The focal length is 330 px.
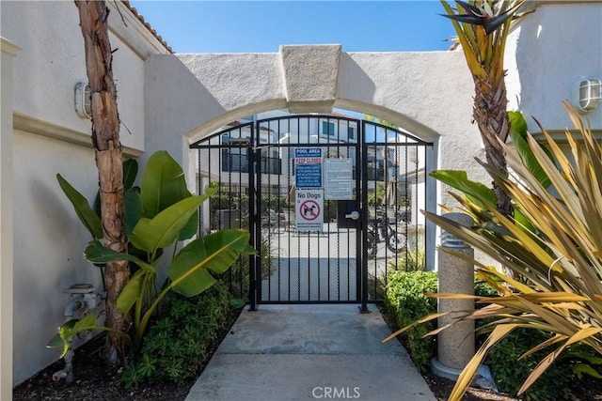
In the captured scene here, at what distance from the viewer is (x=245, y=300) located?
539 centimetres

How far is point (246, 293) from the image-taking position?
564cm

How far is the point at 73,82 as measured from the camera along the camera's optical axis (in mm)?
3602

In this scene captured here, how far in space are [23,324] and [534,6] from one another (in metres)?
6.51

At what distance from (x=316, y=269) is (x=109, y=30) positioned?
603 centimetres

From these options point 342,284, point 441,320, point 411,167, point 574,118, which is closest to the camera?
point 574,118

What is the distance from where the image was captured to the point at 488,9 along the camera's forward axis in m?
3.57

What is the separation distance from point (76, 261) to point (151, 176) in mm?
1493

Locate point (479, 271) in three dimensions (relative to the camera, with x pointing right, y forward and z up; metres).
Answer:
(1.49, 2.78, -0.60)

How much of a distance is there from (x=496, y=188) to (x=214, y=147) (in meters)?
3.83

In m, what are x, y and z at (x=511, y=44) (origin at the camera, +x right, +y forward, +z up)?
(2.80, 4.43, 2.08)

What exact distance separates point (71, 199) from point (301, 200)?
2.88 metres

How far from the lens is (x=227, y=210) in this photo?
8242mm

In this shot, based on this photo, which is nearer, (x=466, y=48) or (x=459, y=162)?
(x=466, y=48)

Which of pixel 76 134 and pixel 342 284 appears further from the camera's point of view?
pixel 342 284

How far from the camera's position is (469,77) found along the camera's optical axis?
478 centimetres

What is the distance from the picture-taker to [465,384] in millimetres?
2205

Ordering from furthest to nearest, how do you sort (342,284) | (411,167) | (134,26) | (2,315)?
(411,167) → (342,284) → (134,26) → (2,315)

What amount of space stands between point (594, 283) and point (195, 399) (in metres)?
3.23

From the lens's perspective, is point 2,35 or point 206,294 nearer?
point 2,35

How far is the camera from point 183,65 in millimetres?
4926

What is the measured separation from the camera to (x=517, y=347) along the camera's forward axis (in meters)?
3.08

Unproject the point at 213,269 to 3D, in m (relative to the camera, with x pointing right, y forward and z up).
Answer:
(-0.93, 3.50, -0.73)
